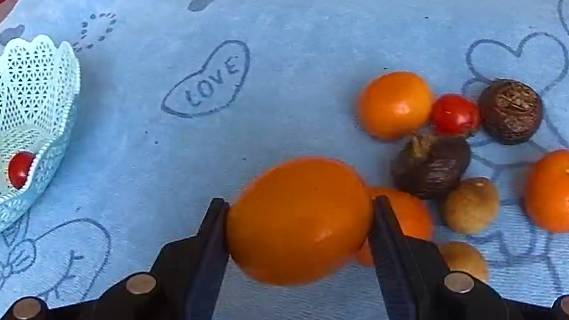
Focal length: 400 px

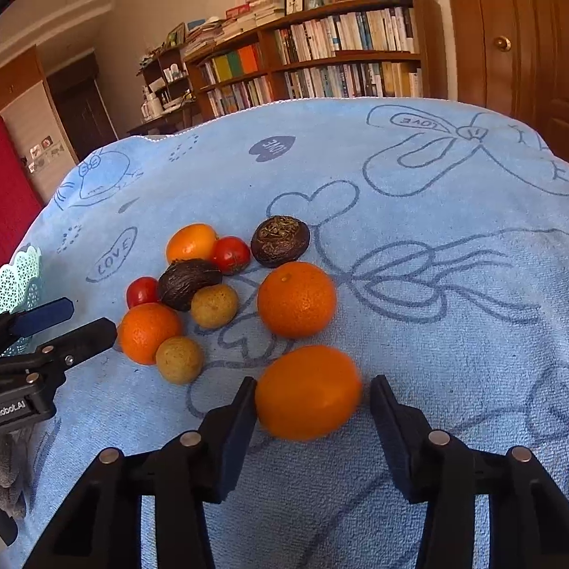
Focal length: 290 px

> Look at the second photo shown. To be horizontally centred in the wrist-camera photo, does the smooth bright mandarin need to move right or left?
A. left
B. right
B. right
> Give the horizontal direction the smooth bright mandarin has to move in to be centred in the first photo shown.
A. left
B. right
A. left
